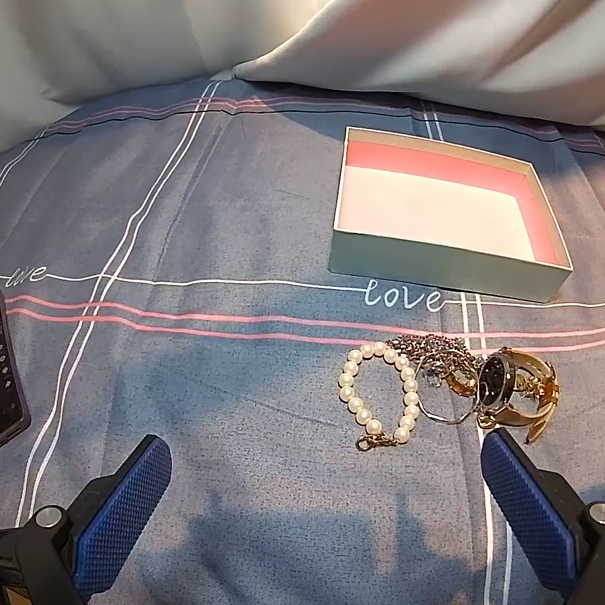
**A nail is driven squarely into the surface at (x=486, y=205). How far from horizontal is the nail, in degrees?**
about 86°

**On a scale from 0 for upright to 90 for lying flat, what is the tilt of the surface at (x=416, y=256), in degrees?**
about 1°

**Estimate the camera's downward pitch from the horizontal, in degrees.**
about 53°

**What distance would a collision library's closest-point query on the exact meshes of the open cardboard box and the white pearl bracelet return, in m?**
about 0.058 meters

